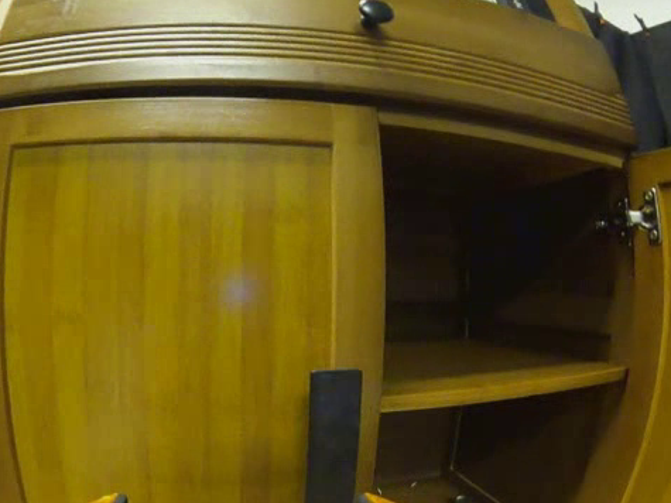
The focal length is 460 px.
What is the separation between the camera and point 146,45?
0.244 m

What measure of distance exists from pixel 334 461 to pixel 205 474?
81 millimetres

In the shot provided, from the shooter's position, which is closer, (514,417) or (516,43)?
(516,43)

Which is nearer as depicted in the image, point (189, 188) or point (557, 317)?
point (189, 188)

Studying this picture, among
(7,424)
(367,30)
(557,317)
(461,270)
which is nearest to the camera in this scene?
(7,424)

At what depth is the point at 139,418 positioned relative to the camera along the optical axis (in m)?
0.230

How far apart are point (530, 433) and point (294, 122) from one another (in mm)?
513

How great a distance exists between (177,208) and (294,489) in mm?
212

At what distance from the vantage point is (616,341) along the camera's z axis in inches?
15.15

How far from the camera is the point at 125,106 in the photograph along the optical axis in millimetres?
238

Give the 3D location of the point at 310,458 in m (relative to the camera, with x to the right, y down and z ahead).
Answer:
(-0.011, 0.136, 0.238)

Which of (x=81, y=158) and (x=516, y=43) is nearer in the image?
(x=81, y=158)

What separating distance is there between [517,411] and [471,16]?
0.531 metres

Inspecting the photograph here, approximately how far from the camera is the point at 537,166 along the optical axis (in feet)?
1.247

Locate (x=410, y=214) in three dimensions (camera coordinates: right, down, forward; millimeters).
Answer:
(117, -66, 690)

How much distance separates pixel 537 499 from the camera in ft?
1.464

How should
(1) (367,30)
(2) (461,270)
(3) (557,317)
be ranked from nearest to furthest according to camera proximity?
(1) (367,30) → (3) (557,317) → (2) (461,270)

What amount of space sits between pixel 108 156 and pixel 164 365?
145mm

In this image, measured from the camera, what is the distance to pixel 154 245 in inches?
9.48

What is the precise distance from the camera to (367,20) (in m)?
0.279

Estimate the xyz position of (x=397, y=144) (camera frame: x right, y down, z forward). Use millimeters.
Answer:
(50, -94, 342)

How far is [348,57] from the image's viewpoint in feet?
0.904

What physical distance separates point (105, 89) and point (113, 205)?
0.087 meters
